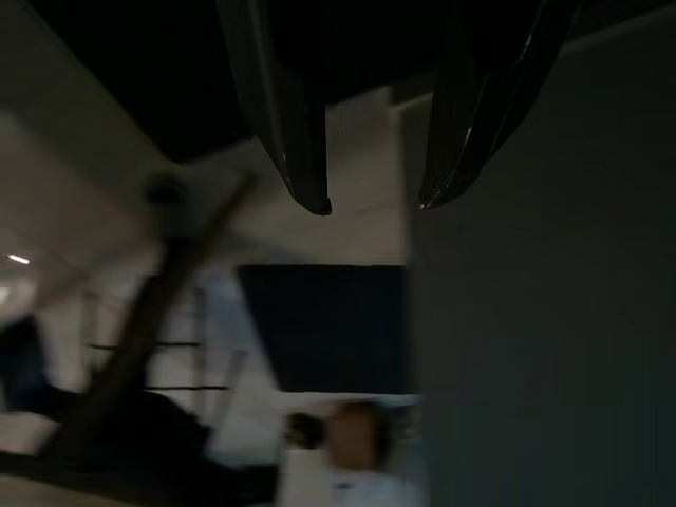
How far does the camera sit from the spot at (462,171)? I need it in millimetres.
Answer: The depth is 87 mm.
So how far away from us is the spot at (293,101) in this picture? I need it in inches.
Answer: The depth is 3 in.
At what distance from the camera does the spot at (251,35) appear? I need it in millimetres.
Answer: It's about 62 mm away.
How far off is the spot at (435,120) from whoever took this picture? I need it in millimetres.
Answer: Looks like 91 mm.
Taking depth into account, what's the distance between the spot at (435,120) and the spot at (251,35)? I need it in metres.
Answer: Looks like 0.04 m.
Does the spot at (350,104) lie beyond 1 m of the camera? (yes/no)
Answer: no
